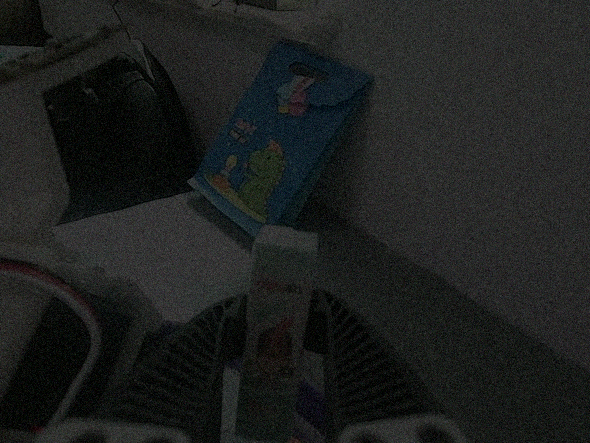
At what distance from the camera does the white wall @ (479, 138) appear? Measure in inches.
18.3 in

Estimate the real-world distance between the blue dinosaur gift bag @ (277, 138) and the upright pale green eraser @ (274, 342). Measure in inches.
20.8 in

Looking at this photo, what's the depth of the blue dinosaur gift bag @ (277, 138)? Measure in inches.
24.6 in

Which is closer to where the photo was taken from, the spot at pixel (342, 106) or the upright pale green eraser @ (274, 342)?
the upright pale green eraser @ (274, 342)

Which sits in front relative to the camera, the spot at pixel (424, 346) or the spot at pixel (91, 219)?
the spot at pixel (424, 346)

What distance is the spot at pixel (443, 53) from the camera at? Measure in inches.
18.5 in

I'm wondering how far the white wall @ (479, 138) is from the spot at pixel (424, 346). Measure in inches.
9.3 in

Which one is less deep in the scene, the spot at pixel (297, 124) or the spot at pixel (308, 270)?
the spot at pixel (308, 270)

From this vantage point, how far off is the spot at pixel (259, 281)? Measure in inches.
4.6 in

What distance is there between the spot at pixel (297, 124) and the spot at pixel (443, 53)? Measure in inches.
8.8 in

